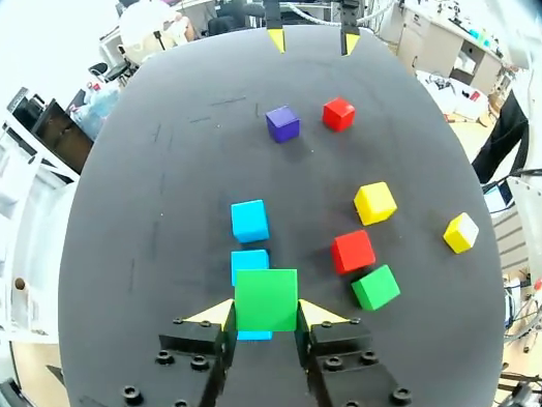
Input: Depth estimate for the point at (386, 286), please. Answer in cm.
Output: 16.1
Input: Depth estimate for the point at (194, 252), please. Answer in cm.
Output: 22.1
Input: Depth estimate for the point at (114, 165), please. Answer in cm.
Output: 29.5
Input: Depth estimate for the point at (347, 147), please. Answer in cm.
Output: 26.2
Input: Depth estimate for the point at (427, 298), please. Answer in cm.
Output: 17.3
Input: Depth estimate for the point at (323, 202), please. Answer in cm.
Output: 23.2
